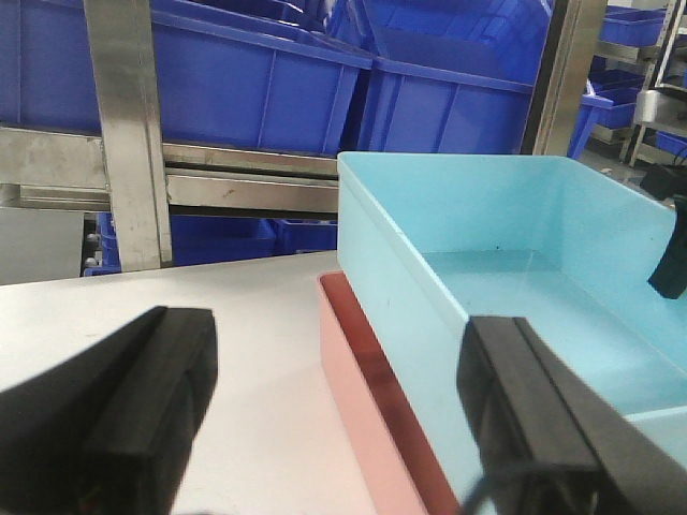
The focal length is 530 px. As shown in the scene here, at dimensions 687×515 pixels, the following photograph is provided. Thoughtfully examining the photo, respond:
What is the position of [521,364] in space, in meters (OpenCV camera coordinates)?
(0.033, 0.023, 0.093)

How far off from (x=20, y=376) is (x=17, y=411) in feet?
1.57

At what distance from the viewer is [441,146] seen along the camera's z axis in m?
0.85

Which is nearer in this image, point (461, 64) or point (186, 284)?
point (186, 284)

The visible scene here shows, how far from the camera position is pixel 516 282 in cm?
49.8

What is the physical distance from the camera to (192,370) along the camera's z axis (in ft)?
0.31

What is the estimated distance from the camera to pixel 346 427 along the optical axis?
1.491ft

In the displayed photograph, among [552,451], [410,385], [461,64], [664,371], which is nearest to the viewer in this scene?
[552,451]

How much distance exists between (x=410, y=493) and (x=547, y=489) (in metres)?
0.25

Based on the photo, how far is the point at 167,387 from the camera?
3.40 inches

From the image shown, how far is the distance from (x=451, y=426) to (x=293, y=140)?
0.53 m

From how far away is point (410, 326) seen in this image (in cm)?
33.6

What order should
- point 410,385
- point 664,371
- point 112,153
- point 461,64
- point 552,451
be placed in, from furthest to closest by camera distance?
point 461,64 → point 112,153 → point 664,371 → point 410,385 → point 552,451

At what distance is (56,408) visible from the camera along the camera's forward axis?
0.07m

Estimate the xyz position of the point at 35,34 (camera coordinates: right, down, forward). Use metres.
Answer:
(-0.313, -0.213, 0.574)

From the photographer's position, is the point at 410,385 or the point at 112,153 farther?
the point at 112,153

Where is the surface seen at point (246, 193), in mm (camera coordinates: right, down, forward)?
(-111, -54, 711)

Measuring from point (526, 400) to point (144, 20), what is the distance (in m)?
0.56

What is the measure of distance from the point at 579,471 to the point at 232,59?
667 millimetres

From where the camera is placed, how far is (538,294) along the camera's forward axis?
0.49m

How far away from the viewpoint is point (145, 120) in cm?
57.6

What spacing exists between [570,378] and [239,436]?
0.40m

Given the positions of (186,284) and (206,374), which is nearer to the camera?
(206,374)
